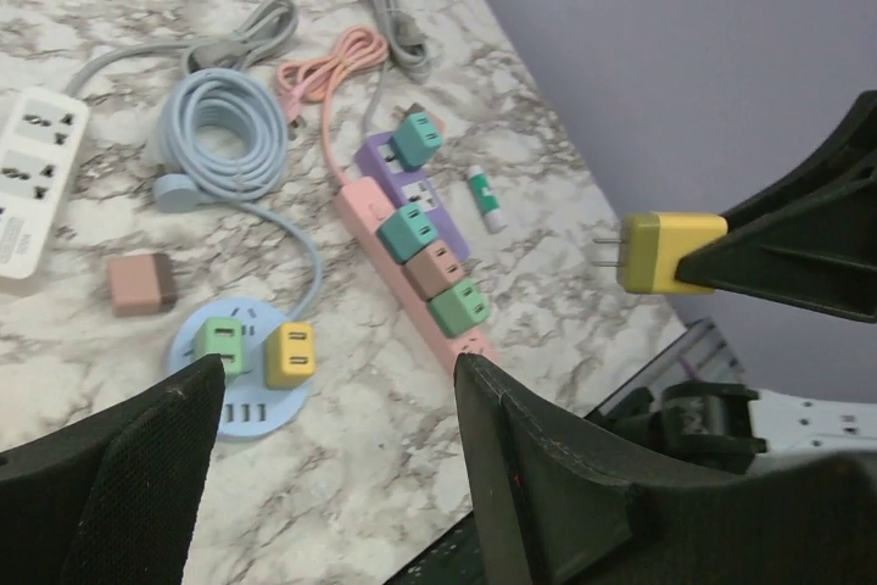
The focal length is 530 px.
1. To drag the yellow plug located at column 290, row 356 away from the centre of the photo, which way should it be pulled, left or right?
Left
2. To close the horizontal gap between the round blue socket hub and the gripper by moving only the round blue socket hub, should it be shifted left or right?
Right
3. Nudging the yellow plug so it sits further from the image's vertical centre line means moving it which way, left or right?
Left
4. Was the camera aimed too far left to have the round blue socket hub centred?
No
